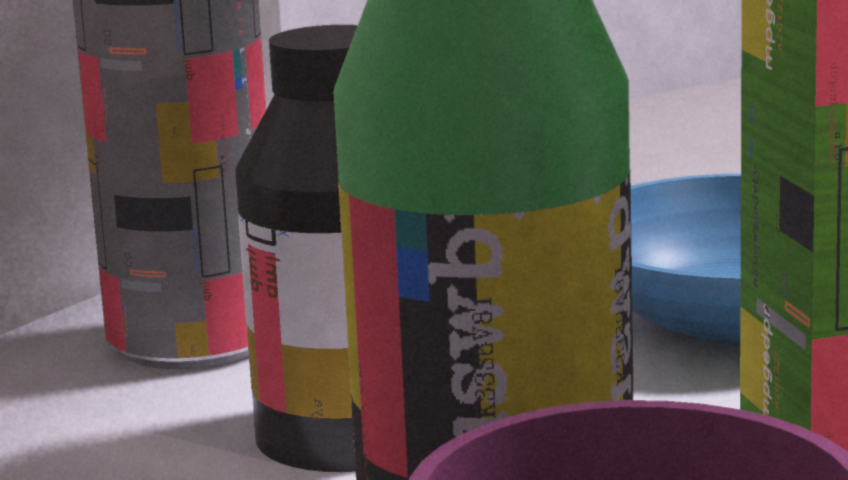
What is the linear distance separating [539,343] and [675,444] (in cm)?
4.0

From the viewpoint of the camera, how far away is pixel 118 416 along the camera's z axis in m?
0.568

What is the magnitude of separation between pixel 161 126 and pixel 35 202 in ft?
0.275

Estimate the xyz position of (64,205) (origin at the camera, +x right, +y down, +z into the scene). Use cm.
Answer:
(-11.4, -1.1, 65.0)

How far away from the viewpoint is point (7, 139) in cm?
62.6

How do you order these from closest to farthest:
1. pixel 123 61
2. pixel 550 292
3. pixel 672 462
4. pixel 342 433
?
pixel 672 462 < pixel 550 292 < pixel 342 433 < pixel 123 61

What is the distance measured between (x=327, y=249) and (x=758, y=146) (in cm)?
10.8

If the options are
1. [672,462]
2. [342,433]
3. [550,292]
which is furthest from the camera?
[342,433]

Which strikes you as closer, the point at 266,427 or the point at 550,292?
the point at 550,292

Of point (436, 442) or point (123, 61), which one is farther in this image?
point (123, 61)

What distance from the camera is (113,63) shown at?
0.572 metres

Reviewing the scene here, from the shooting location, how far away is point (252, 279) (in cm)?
52.3

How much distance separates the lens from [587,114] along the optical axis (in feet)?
1.222

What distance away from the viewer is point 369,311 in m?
0.389

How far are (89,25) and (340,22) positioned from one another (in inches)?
115.74

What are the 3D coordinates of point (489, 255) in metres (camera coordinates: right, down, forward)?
(0.012, 0.003, 0.373)

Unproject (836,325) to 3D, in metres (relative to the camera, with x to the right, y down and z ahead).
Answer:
(0.095, 0.020, 0.469)

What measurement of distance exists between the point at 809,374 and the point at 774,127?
5.8 cm

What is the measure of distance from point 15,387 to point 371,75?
0.253 meters

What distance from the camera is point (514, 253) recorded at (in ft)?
1.225

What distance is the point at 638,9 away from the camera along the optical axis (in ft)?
12.484

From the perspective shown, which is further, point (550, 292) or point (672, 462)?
point (550, 292)

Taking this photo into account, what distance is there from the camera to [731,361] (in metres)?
0.587
